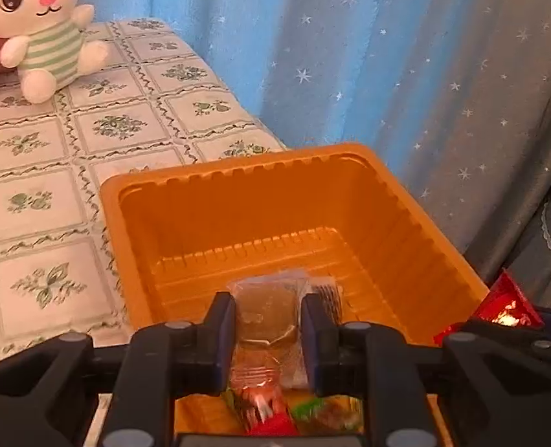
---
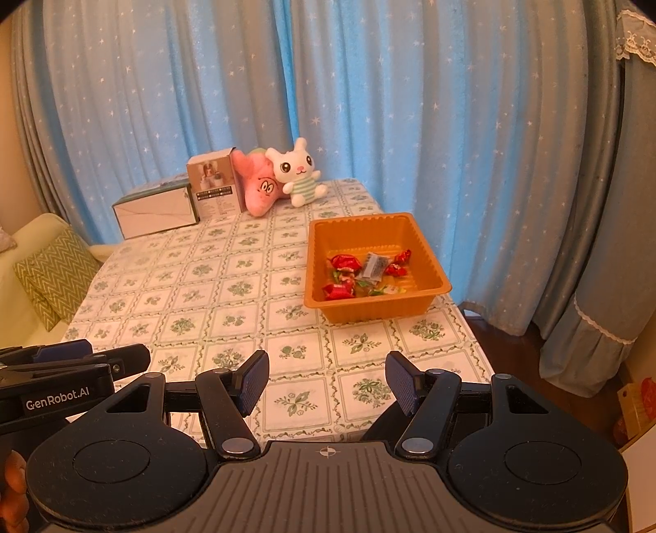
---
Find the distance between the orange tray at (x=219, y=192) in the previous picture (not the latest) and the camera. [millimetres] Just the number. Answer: 350
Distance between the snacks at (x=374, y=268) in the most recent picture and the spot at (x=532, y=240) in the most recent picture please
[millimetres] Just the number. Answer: 912
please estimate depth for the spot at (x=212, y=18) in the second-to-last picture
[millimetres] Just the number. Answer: 770
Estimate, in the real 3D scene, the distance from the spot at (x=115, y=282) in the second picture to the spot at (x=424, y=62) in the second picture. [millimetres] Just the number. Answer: 1127
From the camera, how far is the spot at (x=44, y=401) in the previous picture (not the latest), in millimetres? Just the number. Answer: 69
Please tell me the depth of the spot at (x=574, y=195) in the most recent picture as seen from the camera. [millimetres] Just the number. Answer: 870
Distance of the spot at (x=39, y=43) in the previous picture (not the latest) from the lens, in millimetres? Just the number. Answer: 439
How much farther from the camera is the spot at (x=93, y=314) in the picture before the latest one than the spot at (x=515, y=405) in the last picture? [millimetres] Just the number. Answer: 242
